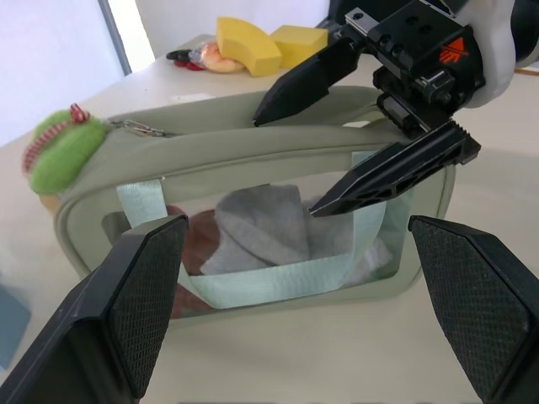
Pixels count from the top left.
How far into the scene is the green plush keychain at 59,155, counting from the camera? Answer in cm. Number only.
19.3

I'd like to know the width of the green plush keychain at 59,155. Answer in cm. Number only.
5.7

